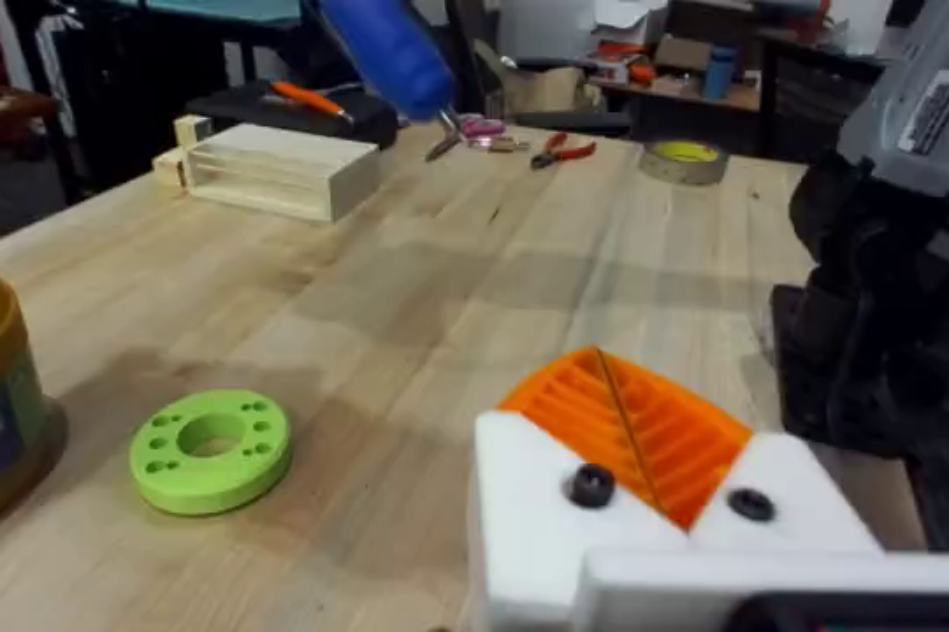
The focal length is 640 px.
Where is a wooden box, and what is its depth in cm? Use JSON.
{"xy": [296, 174], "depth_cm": 67.0}
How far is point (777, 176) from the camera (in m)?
0.820
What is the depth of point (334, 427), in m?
0.409
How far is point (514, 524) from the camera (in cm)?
10.2
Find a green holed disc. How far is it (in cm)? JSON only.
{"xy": [210, 448], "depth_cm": 38.5}
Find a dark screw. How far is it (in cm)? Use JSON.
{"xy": [593, 481], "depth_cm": 11.0}
